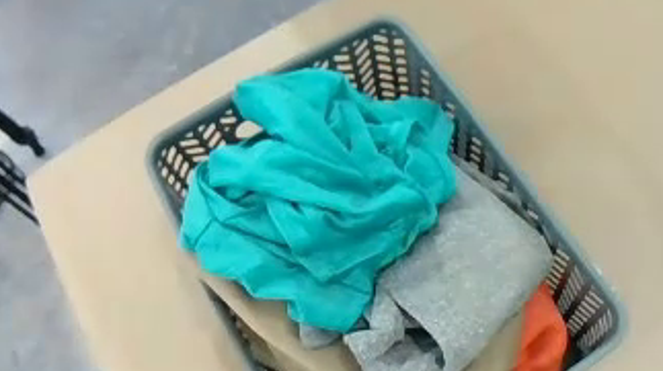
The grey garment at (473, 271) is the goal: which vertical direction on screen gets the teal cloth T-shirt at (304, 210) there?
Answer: Down
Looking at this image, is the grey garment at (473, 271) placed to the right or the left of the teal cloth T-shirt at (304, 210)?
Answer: Right
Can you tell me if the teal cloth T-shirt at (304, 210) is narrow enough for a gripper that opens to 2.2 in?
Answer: No
